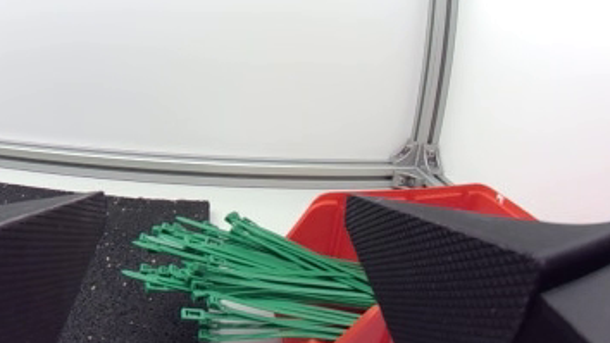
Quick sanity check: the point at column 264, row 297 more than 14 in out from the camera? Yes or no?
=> no
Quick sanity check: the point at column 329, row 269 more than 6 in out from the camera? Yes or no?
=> yes
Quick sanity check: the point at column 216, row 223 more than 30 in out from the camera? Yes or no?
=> no
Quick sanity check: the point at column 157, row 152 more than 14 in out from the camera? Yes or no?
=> yes
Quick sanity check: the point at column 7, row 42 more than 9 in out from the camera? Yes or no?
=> yes
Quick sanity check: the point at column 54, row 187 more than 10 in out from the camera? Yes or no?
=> yes
